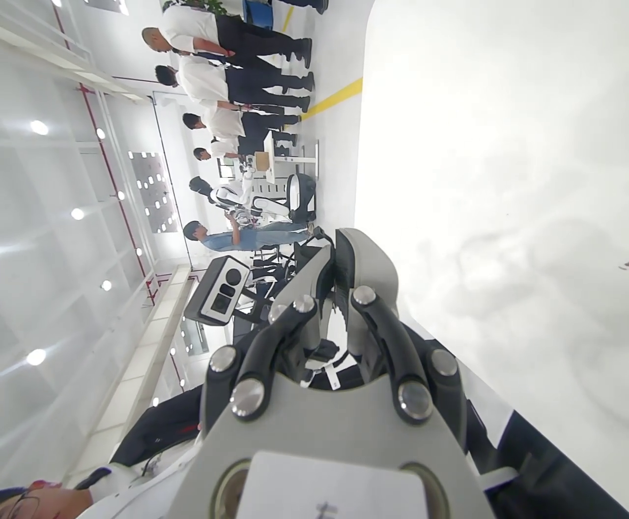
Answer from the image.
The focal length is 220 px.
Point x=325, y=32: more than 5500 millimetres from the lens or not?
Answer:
no
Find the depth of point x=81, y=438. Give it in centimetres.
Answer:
Approximately 327.0 centimetres.
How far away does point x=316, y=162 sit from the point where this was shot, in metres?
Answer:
The camera is 2.763 metres from point x=316, y=162.
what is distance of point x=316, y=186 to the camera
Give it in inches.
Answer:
Point x=316, y=186 sits about 117.1 inches away.
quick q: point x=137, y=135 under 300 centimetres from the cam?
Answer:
no
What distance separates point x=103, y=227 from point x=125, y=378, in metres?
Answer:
Estimated: 2.880 metres.
